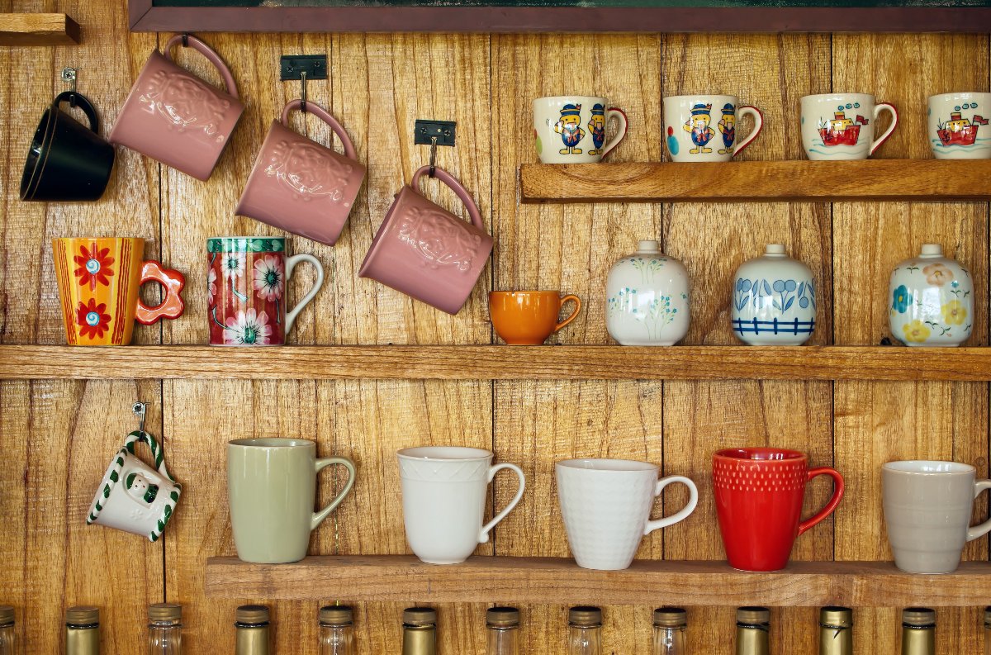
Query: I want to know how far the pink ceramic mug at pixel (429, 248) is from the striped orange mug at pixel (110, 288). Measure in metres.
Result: 0.277 m
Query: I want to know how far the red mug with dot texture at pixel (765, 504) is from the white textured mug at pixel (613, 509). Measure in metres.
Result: 0.127 m
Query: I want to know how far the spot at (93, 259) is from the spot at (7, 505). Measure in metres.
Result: 0.243 m
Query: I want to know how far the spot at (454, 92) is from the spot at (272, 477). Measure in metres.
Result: 0.376 m
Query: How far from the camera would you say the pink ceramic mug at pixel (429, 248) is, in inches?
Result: 53.1 in
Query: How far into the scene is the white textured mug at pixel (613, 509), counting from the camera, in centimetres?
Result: 133.6 cm
